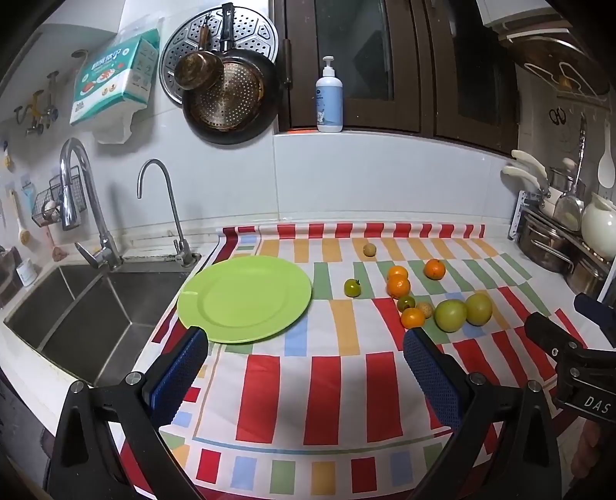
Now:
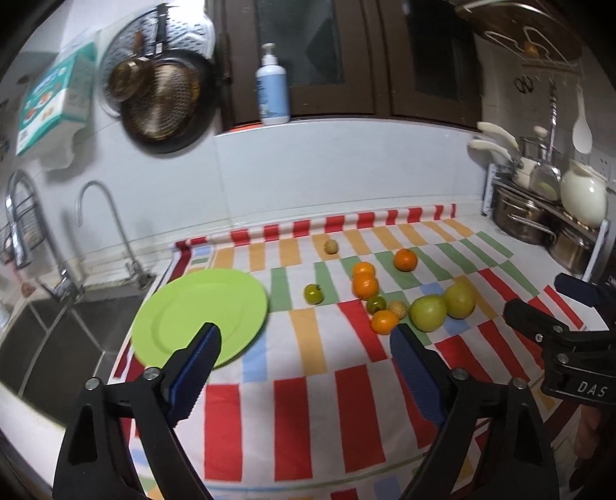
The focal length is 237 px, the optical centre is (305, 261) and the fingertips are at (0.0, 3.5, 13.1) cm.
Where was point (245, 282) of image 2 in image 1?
[289, 271]
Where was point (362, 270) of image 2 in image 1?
[396, 273]
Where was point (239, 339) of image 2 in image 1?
[282, 319]
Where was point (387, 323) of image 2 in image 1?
[415, 319]
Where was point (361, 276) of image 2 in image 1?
[395, 277]
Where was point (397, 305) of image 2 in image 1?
[425, 305]
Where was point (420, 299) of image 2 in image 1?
[445, 301]
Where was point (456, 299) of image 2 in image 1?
[475, 307]
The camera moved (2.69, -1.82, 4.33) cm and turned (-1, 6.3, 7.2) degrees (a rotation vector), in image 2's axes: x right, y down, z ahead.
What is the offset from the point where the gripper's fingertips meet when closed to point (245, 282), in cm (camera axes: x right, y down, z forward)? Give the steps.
Same point in image 1: (289, 271)
Lens distortion: too large to triangulate
Depth by eye ~ 37.2 cm
Right of the camera ~ -9.7 cm
Down from the camera ~ 3.4 cm
From the fingertips = (right, down, depth) - fingertips = (-9.7, 3.4, 37.2) - (0.0, 3.5, 13.1) = (-9.7, -0.1, 24.1) cm
Between the fingers? no
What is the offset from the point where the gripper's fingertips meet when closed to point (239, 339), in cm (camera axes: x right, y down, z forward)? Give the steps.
Same point in image 1: (282, 319)
Lens distortion: too large to triangulate
Depth by eye ~ 27.4 cm
Right of the camera ~ -8.2 cm
Down from the camera ~ 9.7 cm
From the fingertips = (right, down, depth) - fingertips = (-8.2, 9.7, 27.4) - (0.0, 3.5, 13.1) = (-8.2, 6.2, 14.3) cm
Between the fingers? no
